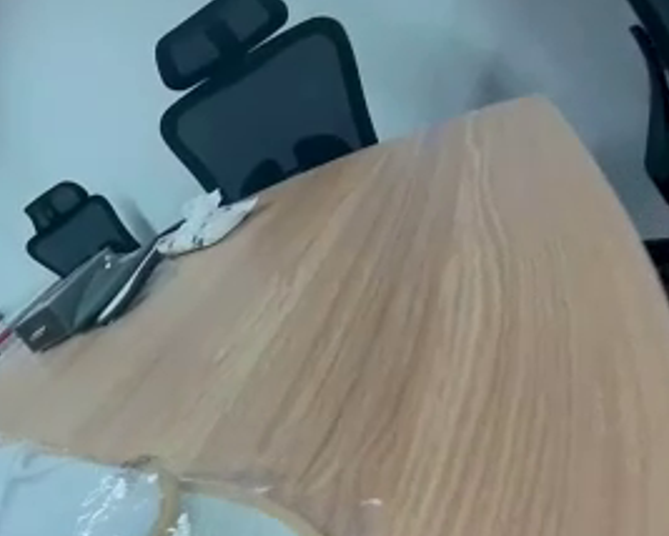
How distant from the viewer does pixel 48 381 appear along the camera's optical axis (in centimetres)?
37.0

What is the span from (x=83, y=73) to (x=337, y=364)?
2.017 metres

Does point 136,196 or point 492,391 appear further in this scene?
point 136,196

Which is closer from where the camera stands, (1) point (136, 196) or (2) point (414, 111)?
(2) point (414, 111)

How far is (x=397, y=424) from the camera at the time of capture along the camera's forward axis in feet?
0.504

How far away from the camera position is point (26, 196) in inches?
79.58

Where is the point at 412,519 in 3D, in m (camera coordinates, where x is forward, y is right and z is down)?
(0.114, 0.031, 0.079)

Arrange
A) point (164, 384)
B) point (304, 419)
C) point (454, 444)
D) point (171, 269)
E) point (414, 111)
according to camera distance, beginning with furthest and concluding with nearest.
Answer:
1. point (414, 111)
2. point (171, 269)
3. point (164, 384)
4. point (304, 419)
5. point (454, 444)

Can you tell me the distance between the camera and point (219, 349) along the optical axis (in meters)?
0.267

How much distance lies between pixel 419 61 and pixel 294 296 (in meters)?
1.216

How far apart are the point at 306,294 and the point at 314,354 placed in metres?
0.077

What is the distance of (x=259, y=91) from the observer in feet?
3.219

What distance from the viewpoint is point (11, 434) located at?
0.282 metres

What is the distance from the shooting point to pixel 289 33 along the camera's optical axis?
37.26 inches

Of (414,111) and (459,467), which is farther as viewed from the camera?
(414,111)

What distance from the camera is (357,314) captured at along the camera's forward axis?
238mm

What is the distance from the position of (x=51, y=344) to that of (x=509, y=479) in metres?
0.656

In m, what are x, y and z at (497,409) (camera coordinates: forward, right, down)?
(0.145, 0.064, 0.049)

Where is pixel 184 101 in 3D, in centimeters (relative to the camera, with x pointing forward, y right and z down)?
(98.6, -36.9, -47.1)

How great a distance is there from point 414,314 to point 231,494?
13.4 cm

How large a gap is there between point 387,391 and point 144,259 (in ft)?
1.803

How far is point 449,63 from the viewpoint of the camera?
123.6cm

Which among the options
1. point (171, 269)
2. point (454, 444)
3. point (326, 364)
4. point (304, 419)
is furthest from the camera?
point (171, 269)
